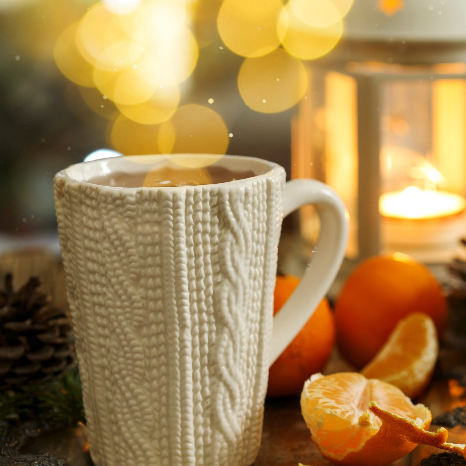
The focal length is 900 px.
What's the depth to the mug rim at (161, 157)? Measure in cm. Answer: 36.8 cm or so.
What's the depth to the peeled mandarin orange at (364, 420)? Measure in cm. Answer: It's roughly 32.4 cm from the lens.
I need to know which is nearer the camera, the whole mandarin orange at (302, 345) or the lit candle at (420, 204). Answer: Closer: the whole mandarin orange
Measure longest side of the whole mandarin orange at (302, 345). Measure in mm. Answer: About 52 mm, I think.
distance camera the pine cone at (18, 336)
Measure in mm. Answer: The depth is 390 mm.
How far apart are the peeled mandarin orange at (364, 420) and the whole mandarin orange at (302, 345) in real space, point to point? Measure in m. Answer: Approximately 0.075 m.
